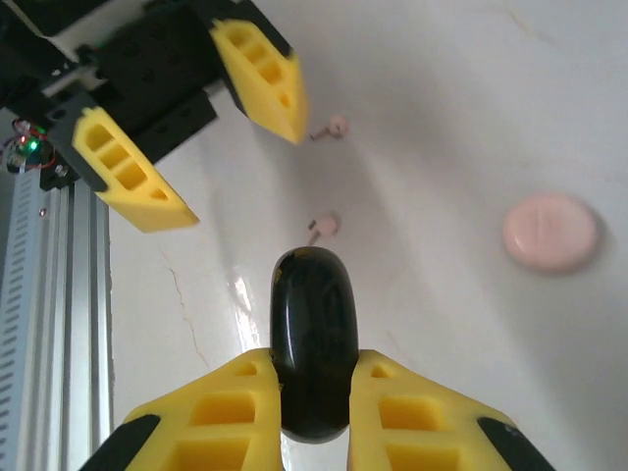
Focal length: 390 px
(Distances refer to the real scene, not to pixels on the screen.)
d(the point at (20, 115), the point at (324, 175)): 35.9 centimeters
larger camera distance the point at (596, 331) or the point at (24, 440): the point at (24, 440)
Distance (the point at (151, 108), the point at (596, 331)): 27.2 centimeters
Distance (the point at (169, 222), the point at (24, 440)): 27.7 centimeters
